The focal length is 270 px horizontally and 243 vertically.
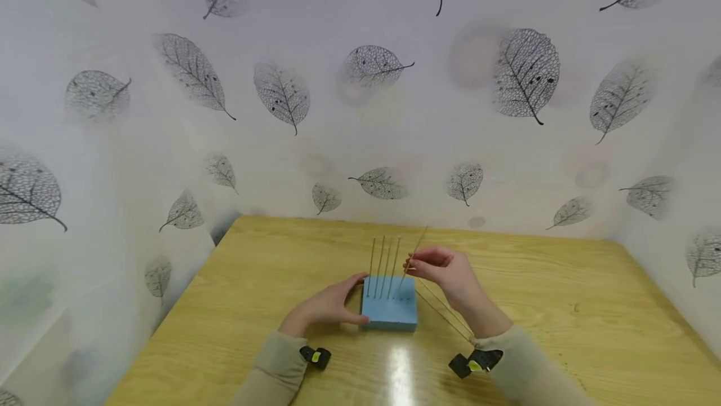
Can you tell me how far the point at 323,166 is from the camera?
612mm

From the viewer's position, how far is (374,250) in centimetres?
63.6

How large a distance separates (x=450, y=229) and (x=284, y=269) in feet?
1.400

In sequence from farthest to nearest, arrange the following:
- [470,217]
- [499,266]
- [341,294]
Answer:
[470,217] → [499,266] → [341,294]

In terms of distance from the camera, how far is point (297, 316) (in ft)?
1.420

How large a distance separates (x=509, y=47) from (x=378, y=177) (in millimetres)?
340

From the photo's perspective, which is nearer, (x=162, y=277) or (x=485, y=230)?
(x=162, y=277)

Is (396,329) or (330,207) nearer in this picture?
(396,329)

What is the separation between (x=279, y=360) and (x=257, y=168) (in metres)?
0.448

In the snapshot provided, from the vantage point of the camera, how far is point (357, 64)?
1.476ft

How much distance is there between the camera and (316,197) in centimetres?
68.1

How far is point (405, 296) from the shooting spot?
1.654 feet

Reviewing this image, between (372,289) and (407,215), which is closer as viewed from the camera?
(372,289)

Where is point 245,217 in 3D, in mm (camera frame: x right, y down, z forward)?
(-322, 45, 740)

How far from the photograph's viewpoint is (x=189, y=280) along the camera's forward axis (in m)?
0.584

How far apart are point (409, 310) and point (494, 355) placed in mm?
158

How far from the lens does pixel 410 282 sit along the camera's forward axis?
1.681 ft

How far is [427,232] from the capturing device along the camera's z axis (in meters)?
0.695

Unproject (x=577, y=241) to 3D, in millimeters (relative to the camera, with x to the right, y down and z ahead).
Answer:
(525, 103, 645)

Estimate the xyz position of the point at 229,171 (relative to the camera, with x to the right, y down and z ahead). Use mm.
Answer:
(-328, -85, 661)

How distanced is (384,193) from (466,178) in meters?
0.187

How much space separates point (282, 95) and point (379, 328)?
0.519 meters

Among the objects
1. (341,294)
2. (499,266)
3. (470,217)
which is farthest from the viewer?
(470,217)
